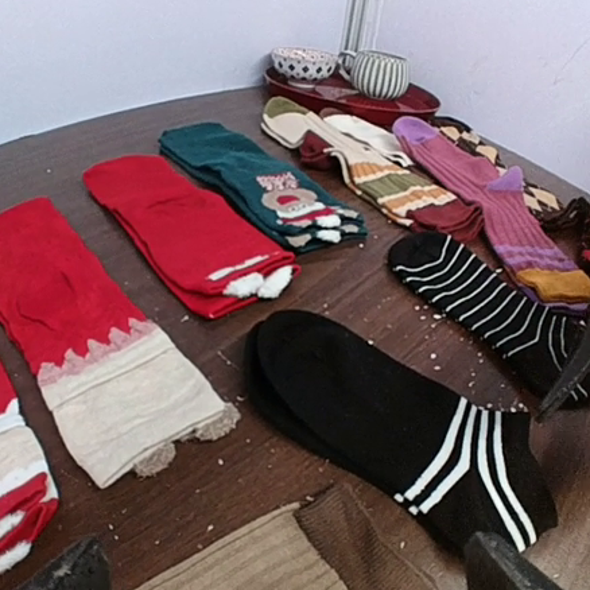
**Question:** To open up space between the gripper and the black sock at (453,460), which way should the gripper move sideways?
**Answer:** left

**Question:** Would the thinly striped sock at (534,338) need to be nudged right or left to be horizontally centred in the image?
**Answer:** left

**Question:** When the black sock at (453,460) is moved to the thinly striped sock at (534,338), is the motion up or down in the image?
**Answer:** up

